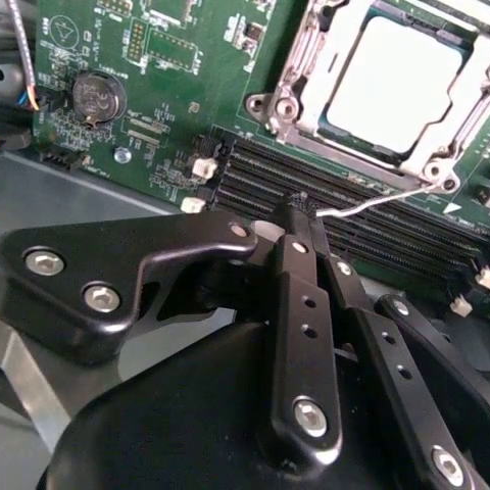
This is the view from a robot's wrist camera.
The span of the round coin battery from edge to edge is 2.3 cm.
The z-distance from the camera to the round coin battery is 17.4 cm.
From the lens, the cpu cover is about 16.1 cm away.
